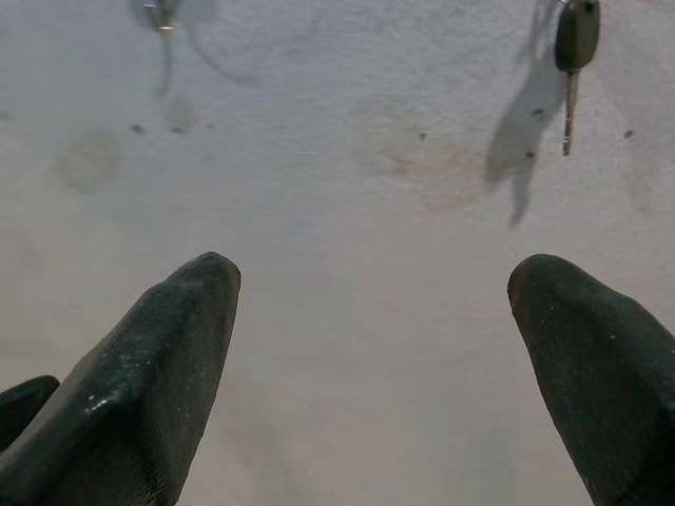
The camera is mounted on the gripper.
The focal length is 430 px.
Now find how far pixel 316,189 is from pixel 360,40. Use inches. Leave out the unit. 4.1
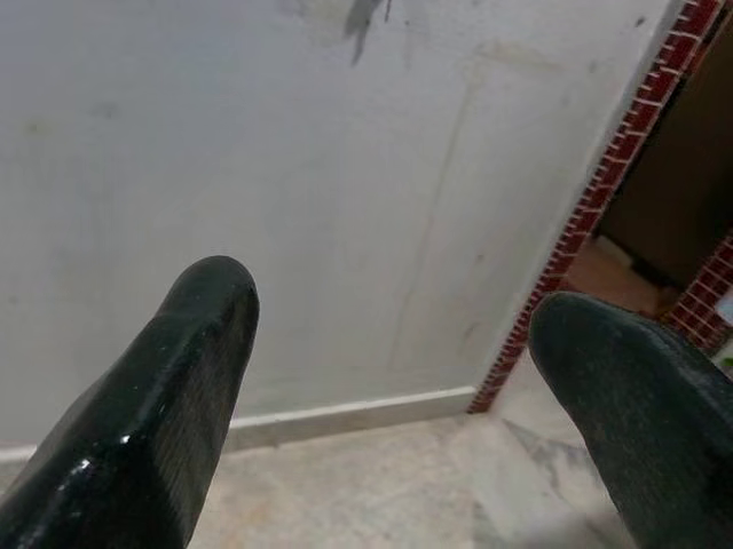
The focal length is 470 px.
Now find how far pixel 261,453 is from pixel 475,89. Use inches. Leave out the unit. 31.2
